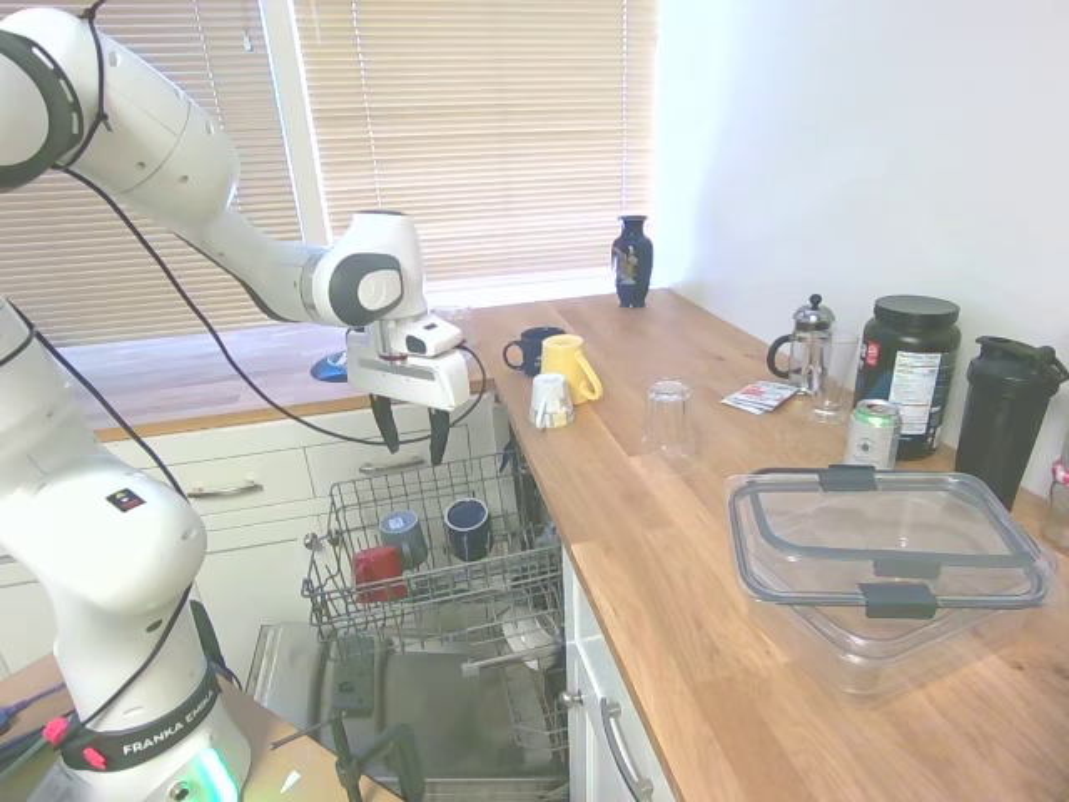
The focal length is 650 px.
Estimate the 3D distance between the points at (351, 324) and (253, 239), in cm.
14.7
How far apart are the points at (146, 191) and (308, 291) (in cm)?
21.6
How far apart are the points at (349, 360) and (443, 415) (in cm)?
16.1
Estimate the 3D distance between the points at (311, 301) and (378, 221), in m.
0.129
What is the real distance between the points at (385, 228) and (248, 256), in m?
0.159
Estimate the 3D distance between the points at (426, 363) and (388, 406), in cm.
14.1
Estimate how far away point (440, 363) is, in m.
0.833
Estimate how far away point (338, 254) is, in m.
0.741
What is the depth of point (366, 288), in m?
0.749
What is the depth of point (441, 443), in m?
0.922
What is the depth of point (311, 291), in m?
0.742
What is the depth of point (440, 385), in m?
0.855
